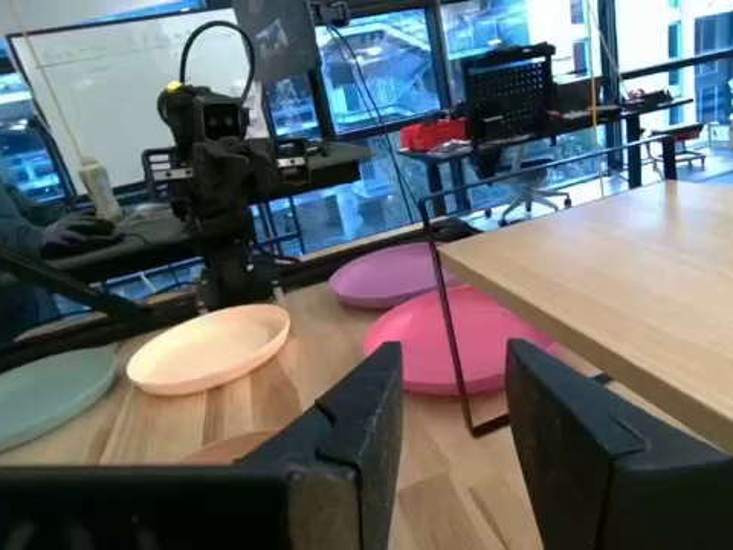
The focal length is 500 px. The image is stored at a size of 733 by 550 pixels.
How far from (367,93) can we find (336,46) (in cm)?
39.6

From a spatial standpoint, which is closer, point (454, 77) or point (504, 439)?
point (504, 439)

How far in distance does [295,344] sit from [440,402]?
22.4 cm

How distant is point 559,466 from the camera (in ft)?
0.24

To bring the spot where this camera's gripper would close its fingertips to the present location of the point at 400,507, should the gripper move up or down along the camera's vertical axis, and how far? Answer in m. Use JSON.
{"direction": "down", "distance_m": 0.131}

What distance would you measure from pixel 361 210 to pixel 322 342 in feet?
10.54

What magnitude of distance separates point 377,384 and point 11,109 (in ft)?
12.89

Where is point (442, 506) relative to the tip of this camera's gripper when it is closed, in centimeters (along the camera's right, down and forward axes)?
(2.8, 12.8, 20.2)

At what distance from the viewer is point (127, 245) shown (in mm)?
1072

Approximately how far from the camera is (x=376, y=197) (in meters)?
3.73

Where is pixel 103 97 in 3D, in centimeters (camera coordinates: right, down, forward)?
(-159.0, -108.2, 314.2)

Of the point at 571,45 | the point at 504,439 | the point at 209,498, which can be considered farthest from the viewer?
the point at 571,45

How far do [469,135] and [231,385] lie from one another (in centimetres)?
224.3

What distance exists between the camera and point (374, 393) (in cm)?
7.8

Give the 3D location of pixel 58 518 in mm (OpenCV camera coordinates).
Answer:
(-22, 18, 38)

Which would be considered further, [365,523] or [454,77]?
[454,77]

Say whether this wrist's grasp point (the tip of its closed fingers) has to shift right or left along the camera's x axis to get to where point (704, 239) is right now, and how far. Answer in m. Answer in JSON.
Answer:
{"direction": "right", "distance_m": 0.155}

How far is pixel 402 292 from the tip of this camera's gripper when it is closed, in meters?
0.55

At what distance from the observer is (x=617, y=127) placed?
3003 mm

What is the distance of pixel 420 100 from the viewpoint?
3.86 metres

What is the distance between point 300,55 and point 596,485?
1166 millimetres

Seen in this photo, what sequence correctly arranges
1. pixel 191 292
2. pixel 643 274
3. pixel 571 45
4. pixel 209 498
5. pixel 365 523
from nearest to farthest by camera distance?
pixel 209 498 → pixel 365 523 → pixel 643 274 → pixel 191 292 → pixel 571 45

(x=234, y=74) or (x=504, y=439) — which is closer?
(x=504, y=439)

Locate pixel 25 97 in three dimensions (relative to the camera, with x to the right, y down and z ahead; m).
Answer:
(-2.071, -1.085, 3.193)

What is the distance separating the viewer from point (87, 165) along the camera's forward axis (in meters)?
1.45

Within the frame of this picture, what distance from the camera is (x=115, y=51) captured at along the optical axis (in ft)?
10.19

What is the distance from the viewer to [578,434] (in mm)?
67
